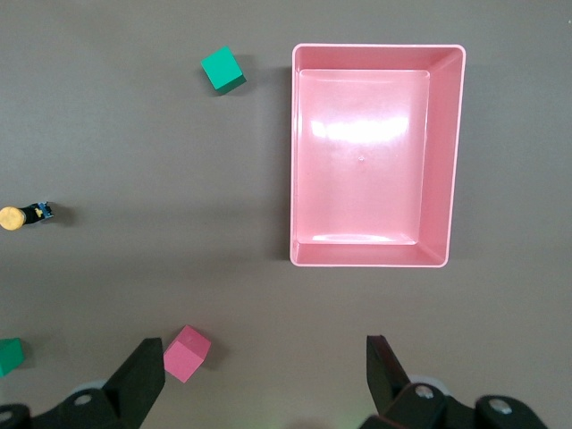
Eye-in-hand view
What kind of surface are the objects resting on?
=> They are resting on a plain, smooth grey surface.
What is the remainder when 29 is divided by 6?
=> The remainder is 5
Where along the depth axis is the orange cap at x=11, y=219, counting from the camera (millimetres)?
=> 513 mm
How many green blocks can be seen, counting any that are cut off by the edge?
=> There are two green blocks.
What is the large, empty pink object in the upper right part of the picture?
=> Bin
